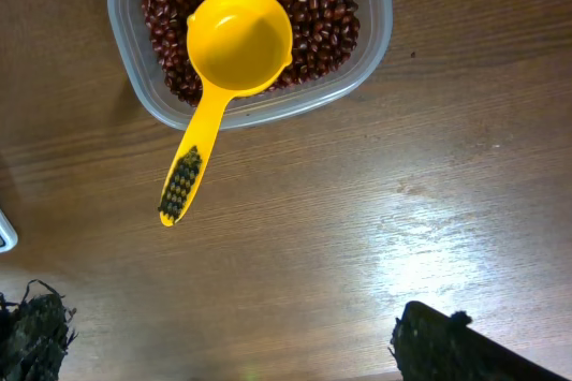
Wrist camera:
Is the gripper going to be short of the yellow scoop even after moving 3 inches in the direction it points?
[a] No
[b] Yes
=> b
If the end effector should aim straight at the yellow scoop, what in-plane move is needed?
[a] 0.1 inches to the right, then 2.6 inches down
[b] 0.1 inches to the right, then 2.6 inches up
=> b
